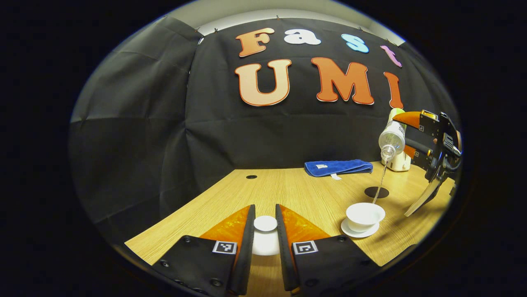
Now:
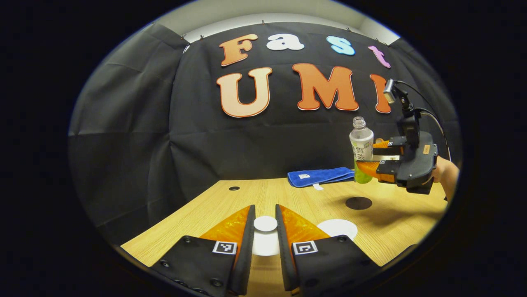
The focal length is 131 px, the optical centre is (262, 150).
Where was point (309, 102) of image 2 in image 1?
[328, 94]
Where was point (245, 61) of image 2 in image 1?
[263, 52]
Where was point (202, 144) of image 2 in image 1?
[219, 132]
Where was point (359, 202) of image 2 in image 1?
[377, 192]
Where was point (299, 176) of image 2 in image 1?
[317, 166]
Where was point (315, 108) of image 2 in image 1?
[333, 100]
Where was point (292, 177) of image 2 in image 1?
[310, 167]
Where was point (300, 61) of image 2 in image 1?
[318, 55]
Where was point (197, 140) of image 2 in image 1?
[215, 129]
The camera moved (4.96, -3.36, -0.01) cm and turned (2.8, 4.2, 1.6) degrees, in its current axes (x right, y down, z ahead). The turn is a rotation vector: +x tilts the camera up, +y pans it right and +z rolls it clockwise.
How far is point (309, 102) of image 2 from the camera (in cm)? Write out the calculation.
In image 1: (328, 94)
Lens distortion: too large to triangulate
Depth by eye ~ 64.4 cm
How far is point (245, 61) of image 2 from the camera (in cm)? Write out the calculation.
In image 1: (263, 52)
Lens distortion: too large to triangulate
Depth by eye ~ 63.5 cm
